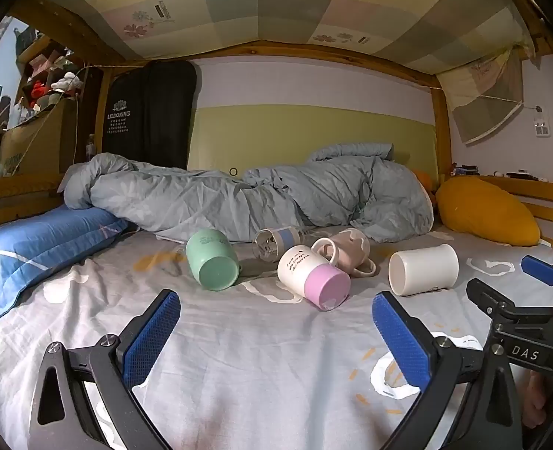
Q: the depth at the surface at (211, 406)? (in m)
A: 0.136 meters or so.
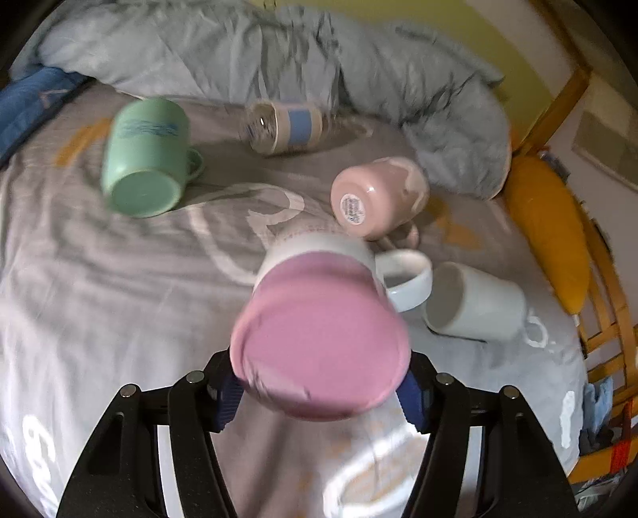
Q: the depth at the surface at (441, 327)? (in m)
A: 0.215 meters or so.
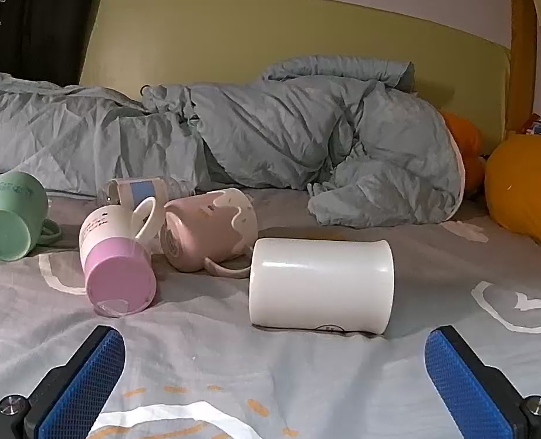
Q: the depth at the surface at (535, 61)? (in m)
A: 0.973 meters or so.
